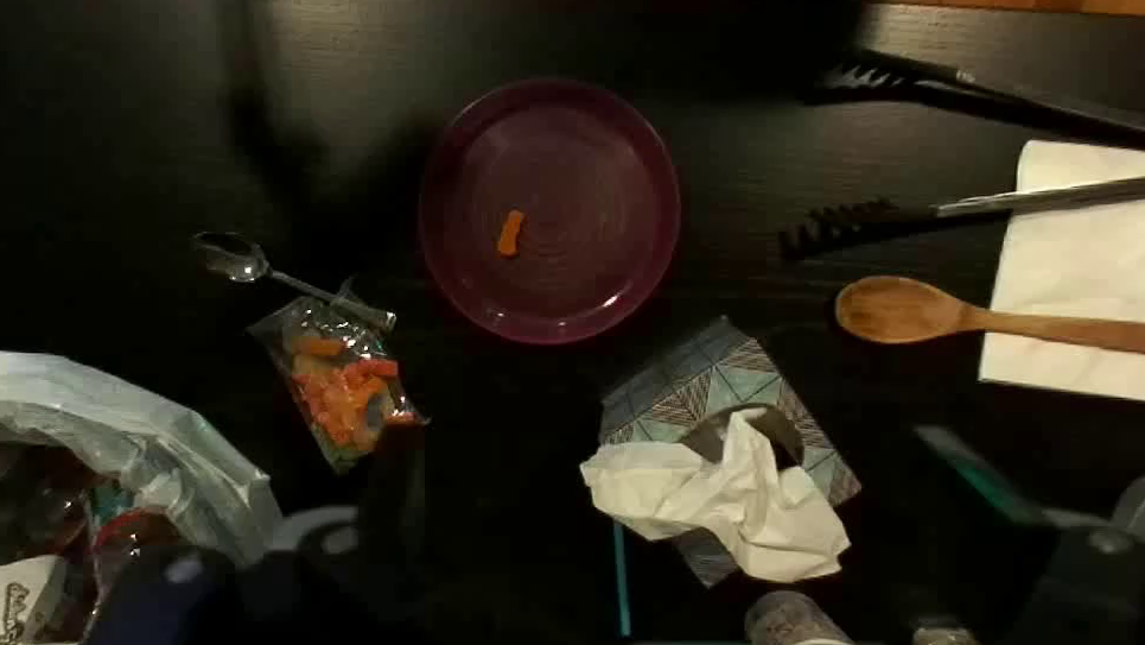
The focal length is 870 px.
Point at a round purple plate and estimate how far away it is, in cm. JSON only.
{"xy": [553, 152], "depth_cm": 62.7}
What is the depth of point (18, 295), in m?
0.696
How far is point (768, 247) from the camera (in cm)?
61.8
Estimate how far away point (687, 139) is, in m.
0.615
